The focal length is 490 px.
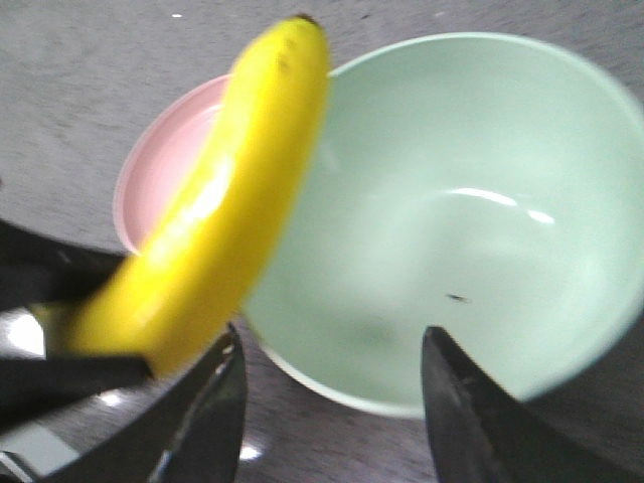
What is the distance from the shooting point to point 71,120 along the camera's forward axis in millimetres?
592

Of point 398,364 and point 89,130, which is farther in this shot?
point 89,130

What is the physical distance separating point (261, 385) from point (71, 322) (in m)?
0.151

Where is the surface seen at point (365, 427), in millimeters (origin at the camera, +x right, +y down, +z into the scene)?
(22, 108, 273)

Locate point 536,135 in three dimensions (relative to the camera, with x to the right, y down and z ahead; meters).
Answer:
(0.108, -0.049, 0.255)

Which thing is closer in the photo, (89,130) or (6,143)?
(89,130)

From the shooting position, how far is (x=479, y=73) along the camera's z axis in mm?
262

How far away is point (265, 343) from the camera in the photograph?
0.221m

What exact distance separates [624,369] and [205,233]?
0.209m

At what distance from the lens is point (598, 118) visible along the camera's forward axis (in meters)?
0.218

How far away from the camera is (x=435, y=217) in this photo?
30.8 cm

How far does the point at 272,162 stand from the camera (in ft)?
0.562

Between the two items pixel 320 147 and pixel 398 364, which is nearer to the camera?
pixel 398 364

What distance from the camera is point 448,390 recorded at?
8.9 centimetres

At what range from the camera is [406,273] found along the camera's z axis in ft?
0.988

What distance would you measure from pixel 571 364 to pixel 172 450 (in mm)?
148

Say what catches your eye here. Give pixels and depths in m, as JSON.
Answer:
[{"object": "plate", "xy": [160, 171], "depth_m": 0.454}, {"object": "banana", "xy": [220, 202], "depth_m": 0.168}]

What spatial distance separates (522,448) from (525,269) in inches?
8.48
